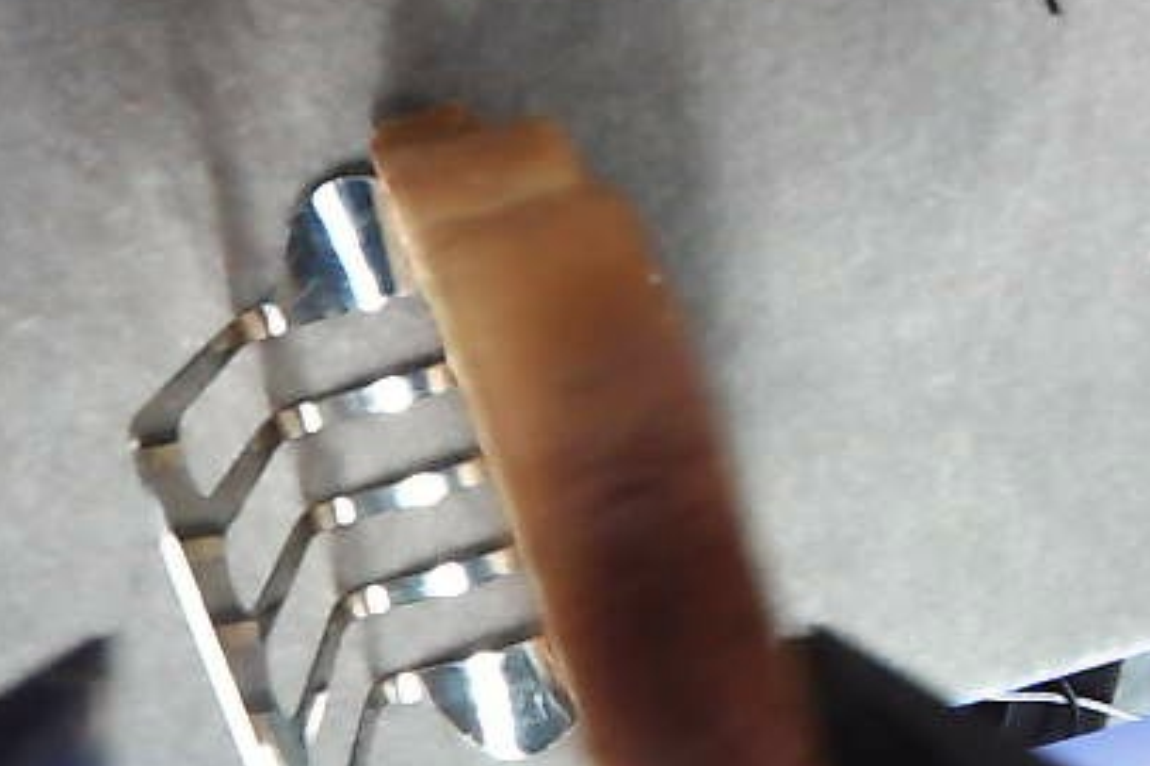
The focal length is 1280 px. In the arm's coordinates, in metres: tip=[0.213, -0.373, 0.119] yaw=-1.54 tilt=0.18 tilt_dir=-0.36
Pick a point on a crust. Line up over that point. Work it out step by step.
Crust: at (577, 439)
Spot straight below the gripper: (415, 448)
Offset right in the picture ≈ 0.007 m
Offset up in the picture ≈ 0.031 m
Picture right, in the arm's axes = (cos(yaw), sin(yaw)) = (cos(-1.54), sin(-1.54)) = (0.031, -1.000)
Picture up, in the arm's axes = (-sin(yaw), cos(yaw)) = (1.000, 0.031)
Move = offset right × picture right + offset up × picture up = 0.007 × (0.031, -1.000) + 0.031 × (1.000, 0.031) = (0.031, -0.006) m
New position = tip + move = (0.213, -0.373) + (0.031, -0.006) = (0.244, -0.379) m
Distance to move = √(0.031² + (-0.006)²) = 0.032 m
Lined up before moving (within 0.02 m)? 0.032 ≥ 0.02, so no
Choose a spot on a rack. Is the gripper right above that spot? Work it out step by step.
Rack: at (436, 580)
Spot straight below the gripper: (415, 448)
Offset right in the picture ≈ 0.003 m
Offset up in the picture ≈ -0.026 m
Picture right, in the arm's axes = (cos(yaw), sin(yaw)) = (cos(-1.54), sin(-1.54)) = (0.031, -1.000)
Picture up, in the arm's axes = (-sin(yaw), cos(yaw)) = (1.000, 0.031)
Move = offset right × picture right + offset up × picture up = 0.003 × (0.031, -1.000) + (-0.026) × (1.000, 0.031) = (-0.026, -0.004) m
New position = tip + move = (0.213, -0.373) + (-0.026, -0.004) = (0.187, -0.377) m
Distance to move = √((-0.026)² + (-0.004)²) = 0.026 m
Lined up (within 0.02 m)? 0.026 ≥ 0.02, so no
